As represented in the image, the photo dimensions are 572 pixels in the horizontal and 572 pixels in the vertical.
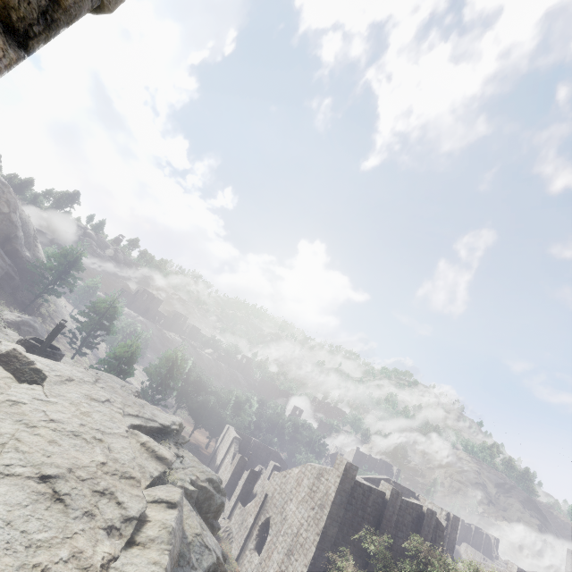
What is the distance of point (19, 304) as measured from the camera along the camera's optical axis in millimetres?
42969

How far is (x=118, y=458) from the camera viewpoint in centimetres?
677

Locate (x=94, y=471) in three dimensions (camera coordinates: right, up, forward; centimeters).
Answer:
(-403, -390, 602)

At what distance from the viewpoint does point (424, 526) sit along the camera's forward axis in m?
24.1

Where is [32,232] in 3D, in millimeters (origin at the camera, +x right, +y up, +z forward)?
(-47010, 9866, 53062)

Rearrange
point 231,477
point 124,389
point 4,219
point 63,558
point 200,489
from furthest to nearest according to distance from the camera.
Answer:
point 4,219, point 231,477, point 124,389, point 200,489, point 63,558

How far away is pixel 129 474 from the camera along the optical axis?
6520 mm

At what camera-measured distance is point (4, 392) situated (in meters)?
7.48

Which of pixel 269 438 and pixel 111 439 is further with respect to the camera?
pixel 269 438

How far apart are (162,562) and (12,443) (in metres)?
3.69

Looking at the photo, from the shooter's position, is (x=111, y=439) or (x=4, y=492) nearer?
(x=4, y=492)

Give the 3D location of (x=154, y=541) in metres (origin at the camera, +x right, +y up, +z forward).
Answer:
(-2.50, -4.84, 5.43)

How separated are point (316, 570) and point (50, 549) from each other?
77.0ft

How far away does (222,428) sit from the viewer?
2088 inches

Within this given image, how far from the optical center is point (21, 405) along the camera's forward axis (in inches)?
275

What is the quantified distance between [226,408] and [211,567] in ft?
180

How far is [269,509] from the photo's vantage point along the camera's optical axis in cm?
2725

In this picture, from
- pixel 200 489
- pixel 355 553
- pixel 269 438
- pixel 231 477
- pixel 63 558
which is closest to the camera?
pixel 63 558

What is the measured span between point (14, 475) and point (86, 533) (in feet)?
5.37

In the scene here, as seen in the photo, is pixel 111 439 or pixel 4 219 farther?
pixel 4 219

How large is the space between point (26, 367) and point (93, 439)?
4.02 meters

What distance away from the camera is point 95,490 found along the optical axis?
5.65 metres

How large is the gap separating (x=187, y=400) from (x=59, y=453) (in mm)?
56255
